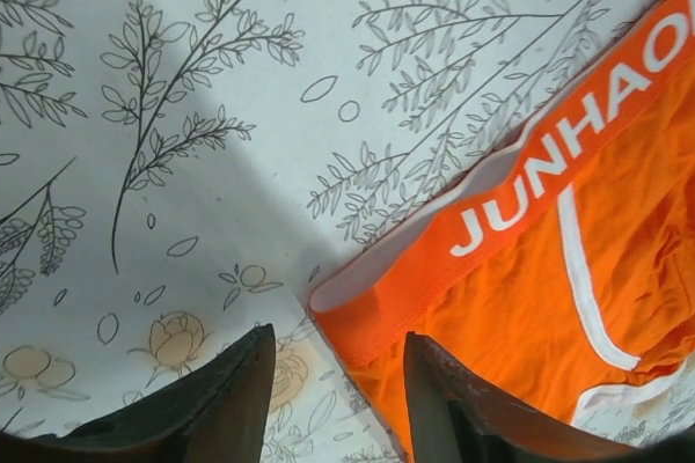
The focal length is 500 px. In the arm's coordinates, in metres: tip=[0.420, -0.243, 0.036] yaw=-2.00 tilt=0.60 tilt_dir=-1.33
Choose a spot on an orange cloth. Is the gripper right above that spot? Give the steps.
Orange cloth: pixel (573, 300)
Spot straight below the gripper: (314, 317)
Gap right in the image ~ 0.126 m
Gap up in the image ~ -0.027 m, ignoring height (the point only appears above the landing spot because of the viewpoint)
Image right, in the arm's axes = (cos(yaw), sin(yaw)) = (cos(-2.00), sin(-2.00)) = (-0.416, -0.909)
Image up, in the arm's axes = (-sin(yaw), cos(yaw)) = (0.909, -0.416)
Move = gap right * image right + gap up * image up = 0.126 * (-0.416, -0.909) + (-0.027) * (0.909, -0.416) = (-0.077, -0.103) m
Goal = tip + move = (0.420, -0.243) + (-0.077, -0.103) = (0.343, -0.346) m
Length of the move = sqrt((-0.077)**2 + (-0.103)**2) = 0.129 m
Lined up (within 0.02 m)? 0.129 >= 0.02, so no
